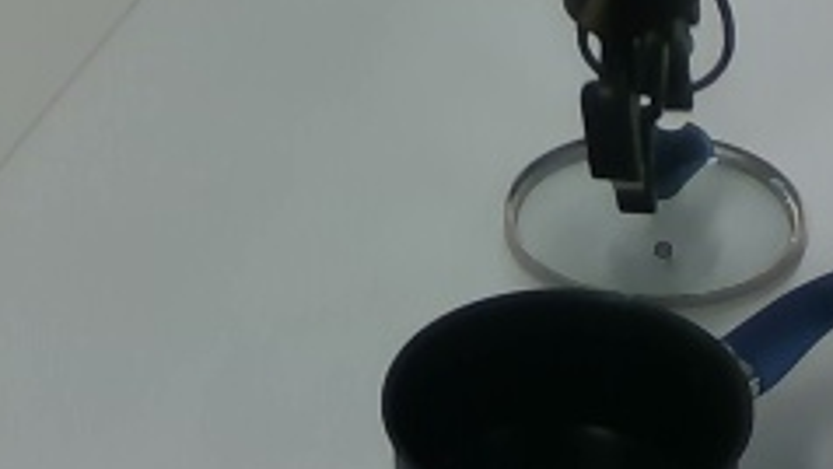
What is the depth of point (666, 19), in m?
1.103
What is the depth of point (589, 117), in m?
1.113
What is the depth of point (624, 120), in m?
1.106
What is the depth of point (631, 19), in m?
1.100
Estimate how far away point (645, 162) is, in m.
1.143
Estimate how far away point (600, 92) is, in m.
1.104
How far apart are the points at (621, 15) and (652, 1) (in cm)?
1.8
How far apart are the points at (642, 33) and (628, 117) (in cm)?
4.4
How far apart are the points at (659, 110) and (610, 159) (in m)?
0.037
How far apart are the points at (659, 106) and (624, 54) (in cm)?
4.1
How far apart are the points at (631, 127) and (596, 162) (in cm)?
3.2
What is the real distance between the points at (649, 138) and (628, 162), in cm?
2.8
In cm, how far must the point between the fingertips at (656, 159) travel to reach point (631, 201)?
5.6
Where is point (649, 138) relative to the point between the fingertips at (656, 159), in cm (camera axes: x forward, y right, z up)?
-6.8, -1.6, 0.8
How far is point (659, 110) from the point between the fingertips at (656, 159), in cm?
7.6
